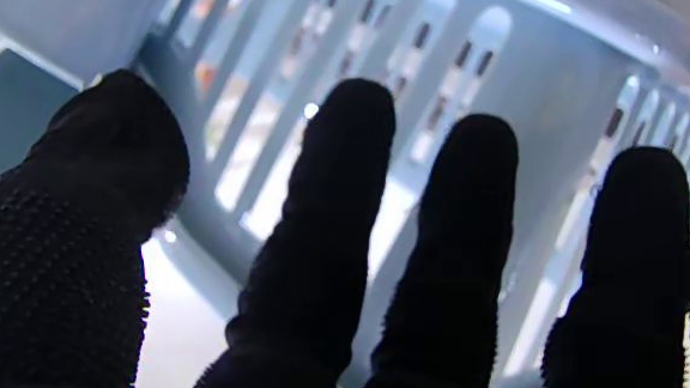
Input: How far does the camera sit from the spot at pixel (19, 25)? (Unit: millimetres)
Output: About 222 millimetres.
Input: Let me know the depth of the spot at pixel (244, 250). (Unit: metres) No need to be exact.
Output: About 0.22 metres.
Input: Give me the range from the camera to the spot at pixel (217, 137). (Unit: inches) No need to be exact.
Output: About 10 inches.
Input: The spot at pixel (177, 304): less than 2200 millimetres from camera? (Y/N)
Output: Y.
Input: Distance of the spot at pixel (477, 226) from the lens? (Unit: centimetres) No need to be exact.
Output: About 13 centimetres.
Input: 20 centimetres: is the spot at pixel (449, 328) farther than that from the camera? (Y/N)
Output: N.
